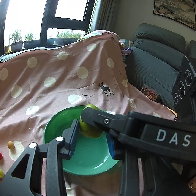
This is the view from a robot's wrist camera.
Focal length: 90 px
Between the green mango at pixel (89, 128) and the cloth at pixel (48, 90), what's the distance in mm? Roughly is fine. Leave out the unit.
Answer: 398
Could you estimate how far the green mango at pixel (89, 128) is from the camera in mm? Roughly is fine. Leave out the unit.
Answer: 106
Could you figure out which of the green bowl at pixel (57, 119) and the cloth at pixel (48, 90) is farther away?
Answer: cloth
